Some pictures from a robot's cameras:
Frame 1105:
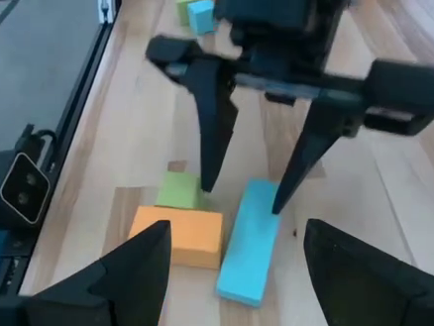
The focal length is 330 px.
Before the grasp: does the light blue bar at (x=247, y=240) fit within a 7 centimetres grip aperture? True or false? True
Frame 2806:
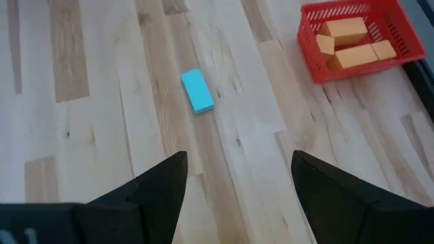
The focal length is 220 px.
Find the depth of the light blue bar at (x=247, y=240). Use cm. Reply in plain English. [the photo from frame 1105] Approximately 22.2 centimetres.
